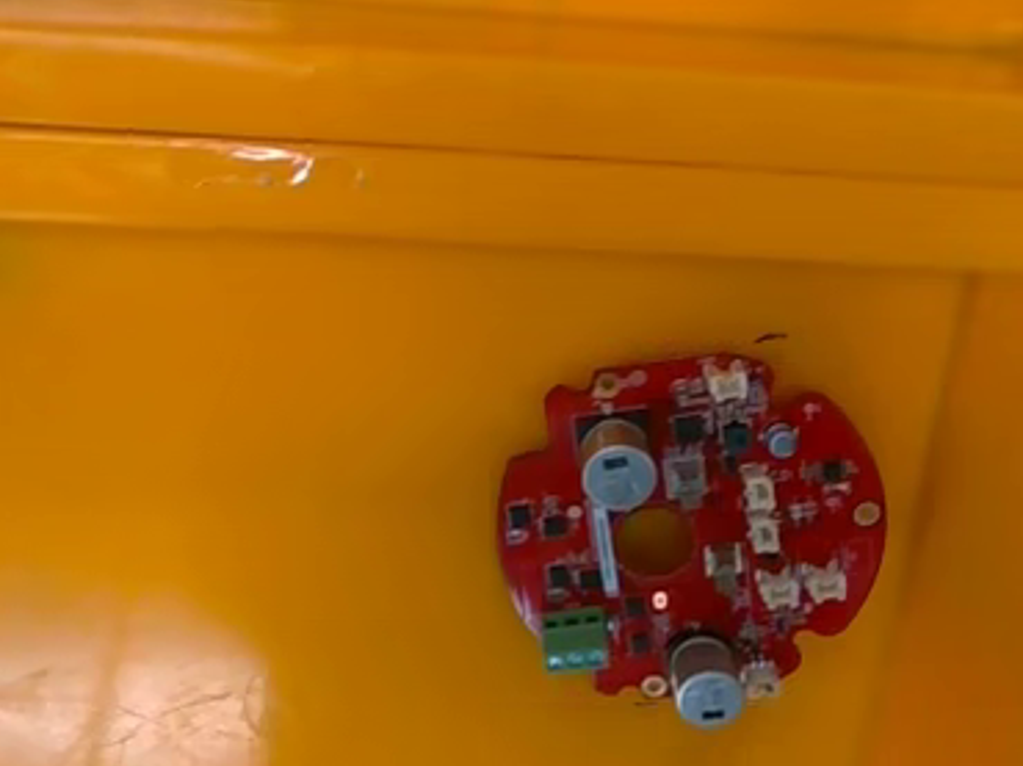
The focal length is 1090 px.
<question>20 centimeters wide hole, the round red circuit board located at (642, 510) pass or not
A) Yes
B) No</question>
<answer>A</answer>
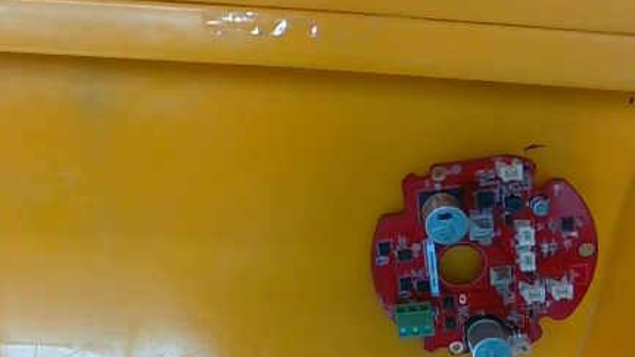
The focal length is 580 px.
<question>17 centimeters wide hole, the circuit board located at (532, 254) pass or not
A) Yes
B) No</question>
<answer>A</answer>
